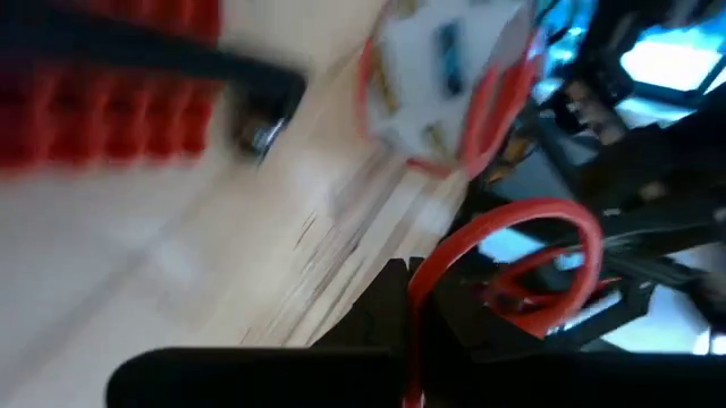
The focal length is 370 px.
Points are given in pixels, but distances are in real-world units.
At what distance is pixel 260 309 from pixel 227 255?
0.153 feet

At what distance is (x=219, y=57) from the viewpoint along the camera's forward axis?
0.249ft

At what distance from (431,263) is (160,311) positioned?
0.285 ft

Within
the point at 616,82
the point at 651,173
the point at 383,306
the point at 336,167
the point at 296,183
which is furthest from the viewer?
the point at 616,82

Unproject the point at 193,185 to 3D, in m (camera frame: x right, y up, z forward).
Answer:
(-0.050, 0.007, 0.106)

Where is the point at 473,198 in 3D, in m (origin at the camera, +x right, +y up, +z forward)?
(0.173, 0.015, 0.594)

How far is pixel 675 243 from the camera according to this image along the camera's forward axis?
0.204 meters

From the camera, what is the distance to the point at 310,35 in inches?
4.92

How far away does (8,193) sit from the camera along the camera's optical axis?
0.069 meters

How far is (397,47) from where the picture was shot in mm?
156

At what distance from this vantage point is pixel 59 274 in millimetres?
83

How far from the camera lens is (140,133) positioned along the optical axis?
0.231ft

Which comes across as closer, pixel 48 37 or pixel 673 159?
pixel 48 37

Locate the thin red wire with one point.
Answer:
[500,215]

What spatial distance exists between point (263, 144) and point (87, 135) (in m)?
0.051

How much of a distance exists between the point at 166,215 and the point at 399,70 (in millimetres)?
108

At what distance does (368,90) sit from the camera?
0.549 feet
